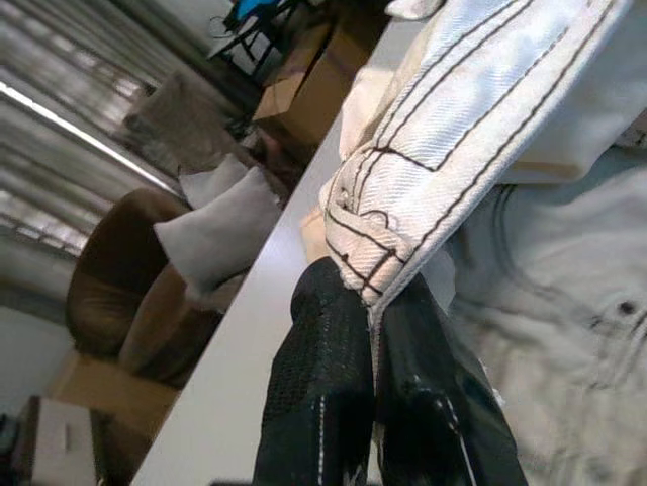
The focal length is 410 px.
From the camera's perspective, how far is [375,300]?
0.229 ft

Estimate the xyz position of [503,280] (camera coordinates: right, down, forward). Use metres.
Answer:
(0.106, 0.023, 0.248)

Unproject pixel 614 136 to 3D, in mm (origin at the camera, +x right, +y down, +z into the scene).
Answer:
(148, -55, 211)

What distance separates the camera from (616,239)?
0.209m

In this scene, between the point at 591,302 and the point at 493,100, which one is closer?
the point at 493,100

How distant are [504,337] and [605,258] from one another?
0.225 feet

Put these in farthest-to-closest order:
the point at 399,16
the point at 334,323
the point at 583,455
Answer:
the point at 399,16 > the point at 583,455 > the point at 334,323

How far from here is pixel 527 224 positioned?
24.6cm

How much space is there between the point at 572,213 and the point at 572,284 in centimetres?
4.2

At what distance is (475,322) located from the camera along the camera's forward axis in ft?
0.854

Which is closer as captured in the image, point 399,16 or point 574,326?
point 574,326

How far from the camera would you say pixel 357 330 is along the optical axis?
0.213 ft

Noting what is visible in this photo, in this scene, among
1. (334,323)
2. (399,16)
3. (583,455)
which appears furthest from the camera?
(399,16)

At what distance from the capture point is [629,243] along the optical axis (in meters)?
0.204

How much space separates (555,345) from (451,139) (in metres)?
0.181

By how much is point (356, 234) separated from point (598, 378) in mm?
180

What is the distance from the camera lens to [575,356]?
204 mm

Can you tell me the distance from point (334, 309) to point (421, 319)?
0.014 meters

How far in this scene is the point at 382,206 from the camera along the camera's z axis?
80mm

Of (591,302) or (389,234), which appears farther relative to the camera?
(591,302)

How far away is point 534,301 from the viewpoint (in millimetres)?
230

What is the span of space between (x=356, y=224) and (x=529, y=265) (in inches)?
7.59

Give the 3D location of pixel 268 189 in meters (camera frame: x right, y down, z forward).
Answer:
(-0.166, -0.151, 1.164)
